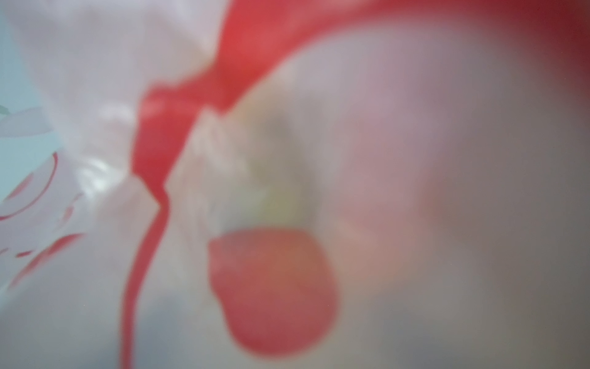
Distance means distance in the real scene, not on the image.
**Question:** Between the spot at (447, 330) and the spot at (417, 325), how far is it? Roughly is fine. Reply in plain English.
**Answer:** I'd say 6 centimeters.

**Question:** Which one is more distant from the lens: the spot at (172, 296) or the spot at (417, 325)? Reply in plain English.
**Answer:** The spot at (172, 296) is deeper.

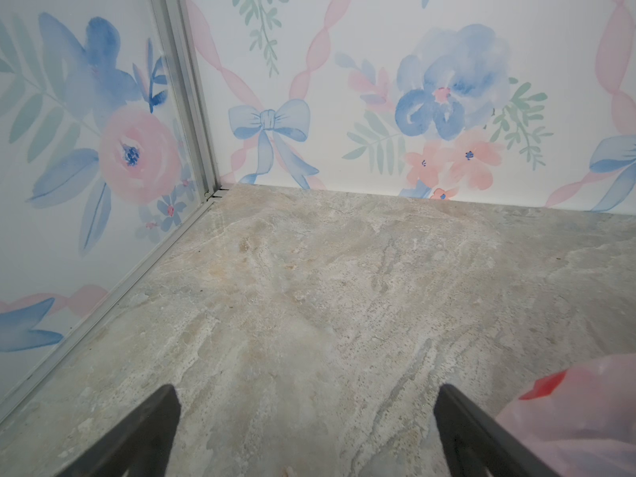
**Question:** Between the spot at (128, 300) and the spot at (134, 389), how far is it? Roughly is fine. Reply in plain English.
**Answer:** I'd say 10 centimeters.

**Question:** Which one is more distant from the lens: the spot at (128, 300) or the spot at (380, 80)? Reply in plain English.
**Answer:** The spot at (380, 80) is deeper.

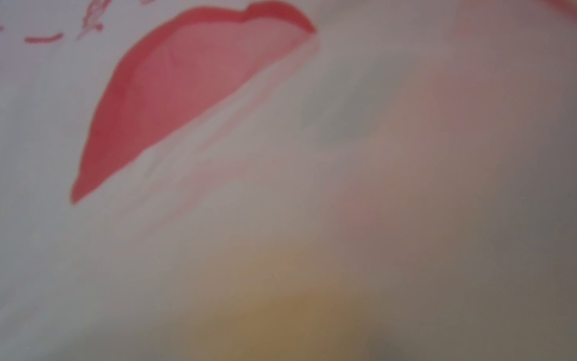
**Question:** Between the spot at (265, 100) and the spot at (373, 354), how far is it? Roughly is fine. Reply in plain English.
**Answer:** I'd say 8 centimeters.

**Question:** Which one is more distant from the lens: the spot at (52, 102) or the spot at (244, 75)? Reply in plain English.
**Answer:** The spot at (52, 102) is deeper.

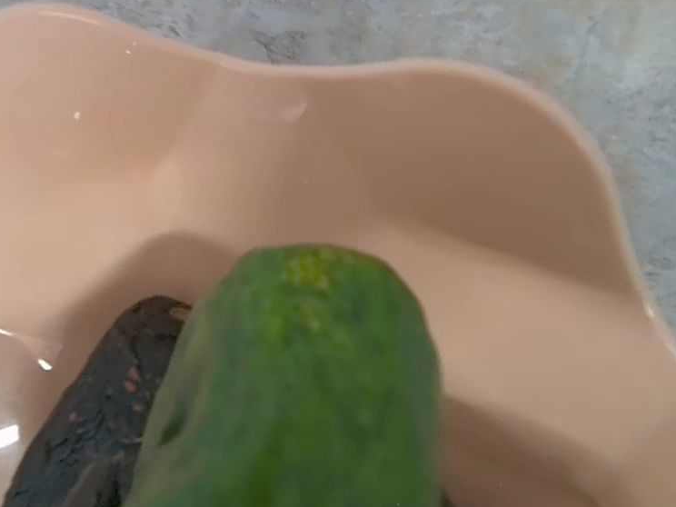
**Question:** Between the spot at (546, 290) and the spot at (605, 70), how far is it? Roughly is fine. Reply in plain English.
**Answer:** I'd say 7 centimeters.

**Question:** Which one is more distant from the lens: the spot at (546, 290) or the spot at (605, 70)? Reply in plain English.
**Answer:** The spot at (605, 70) is deeper.

